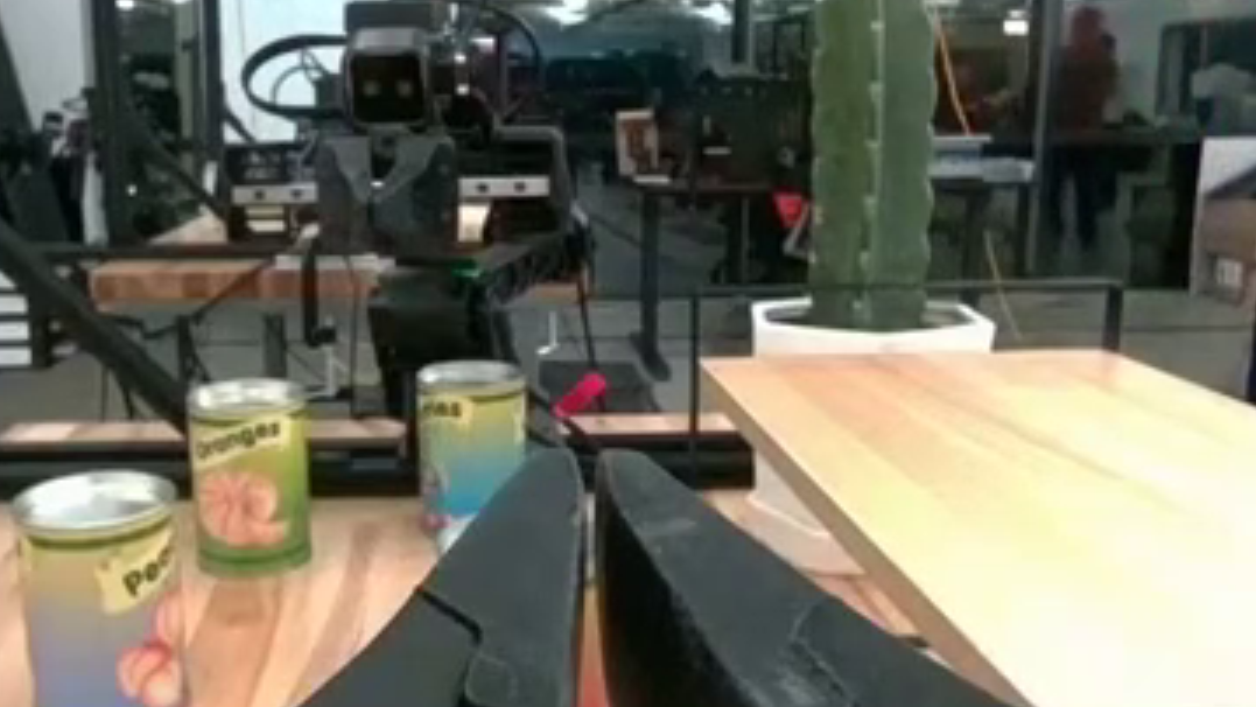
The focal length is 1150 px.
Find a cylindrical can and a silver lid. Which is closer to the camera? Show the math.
Cylindrical can: pixel (246, 414), depth ≈ 62.8 cm
Silver lid: pixel (82, 502), depth ≈ 47.6 cm
Depths: 47.6 < 62.8
Answer: silver lid
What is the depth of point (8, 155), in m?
2.294
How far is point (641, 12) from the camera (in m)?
4.510
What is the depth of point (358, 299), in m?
1.813
